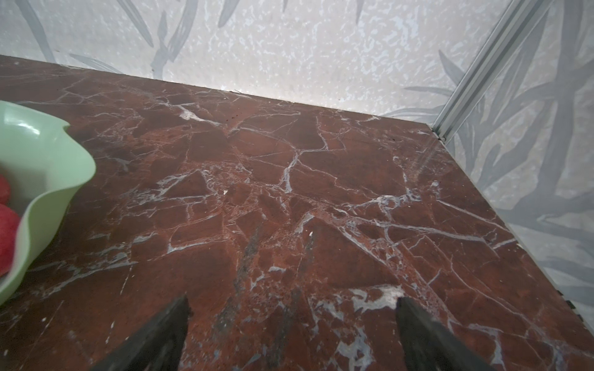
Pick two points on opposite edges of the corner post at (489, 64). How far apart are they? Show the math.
Physical span ~ 4.7 cm
Opposite edges: (476, 55), (499, 72)
Span in the image = sqrt((499 - 476)**2 + (72 - 55)**2) = 29 px
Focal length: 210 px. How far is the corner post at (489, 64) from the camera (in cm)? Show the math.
Distance = focal length * physical span / span in the image = 210 * 4.7 / 29 = 34.0 cm
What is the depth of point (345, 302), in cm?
17.2
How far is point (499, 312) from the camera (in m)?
0.184
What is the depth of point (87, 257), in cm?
16.6
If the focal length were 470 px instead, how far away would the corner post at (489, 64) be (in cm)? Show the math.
Distance = focal length * physical span / span in the image = 470 * 4.7 / 29 = 76.2 cm
